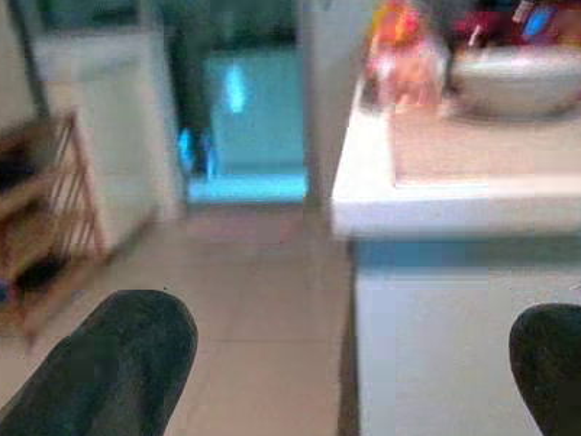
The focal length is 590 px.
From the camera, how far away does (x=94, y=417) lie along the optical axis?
65mm

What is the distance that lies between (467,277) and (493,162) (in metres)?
0.101

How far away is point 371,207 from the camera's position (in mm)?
451

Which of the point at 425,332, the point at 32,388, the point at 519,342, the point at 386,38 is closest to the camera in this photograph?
the point at 32,388

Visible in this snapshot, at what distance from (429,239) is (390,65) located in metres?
0.354

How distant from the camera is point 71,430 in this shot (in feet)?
0.202

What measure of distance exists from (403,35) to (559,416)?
0.724m

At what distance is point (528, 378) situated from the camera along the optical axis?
0.319ft

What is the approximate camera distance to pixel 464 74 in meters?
0.649

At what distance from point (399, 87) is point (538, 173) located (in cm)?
32.6

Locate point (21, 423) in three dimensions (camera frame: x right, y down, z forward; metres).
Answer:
(-0.029, 0.022, 0.062)

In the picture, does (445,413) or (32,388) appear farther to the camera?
(445,413)

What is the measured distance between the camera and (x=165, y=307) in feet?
0.301

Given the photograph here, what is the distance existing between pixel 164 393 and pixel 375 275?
40.8 cm

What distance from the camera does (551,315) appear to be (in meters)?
0.092

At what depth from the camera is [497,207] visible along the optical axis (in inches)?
17.22

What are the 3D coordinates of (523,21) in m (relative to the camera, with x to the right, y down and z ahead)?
(0.288, -0.242, 0.742)

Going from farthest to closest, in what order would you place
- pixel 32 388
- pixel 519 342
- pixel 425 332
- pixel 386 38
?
pixel 386 38 → pixel 425 332 → pixel 519 342 → pixel 32 388

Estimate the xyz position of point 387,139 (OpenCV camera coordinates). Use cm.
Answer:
(9.9, -7.9, 60.9)

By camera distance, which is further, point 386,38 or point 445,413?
point 386,38

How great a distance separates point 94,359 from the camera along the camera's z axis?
73 mm
